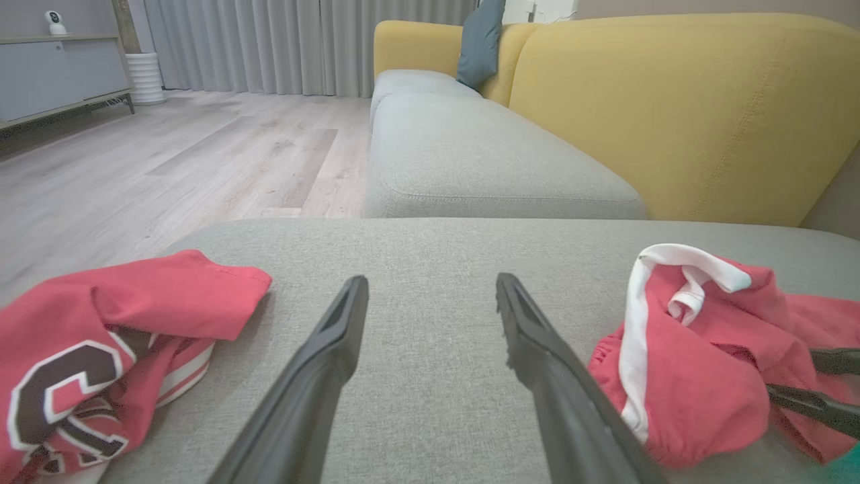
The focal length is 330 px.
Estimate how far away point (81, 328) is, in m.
0.15
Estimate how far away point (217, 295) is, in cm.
21.7
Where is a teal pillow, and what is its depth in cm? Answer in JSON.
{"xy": [482, 27], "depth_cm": 164.7}
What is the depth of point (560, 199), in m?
0.61
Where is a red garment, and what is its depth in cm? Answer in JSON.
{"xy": [115, 328], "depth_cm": 15.8}
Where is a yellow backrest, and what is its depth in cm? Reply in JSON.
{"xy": [706, 101], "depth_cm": 57.3}
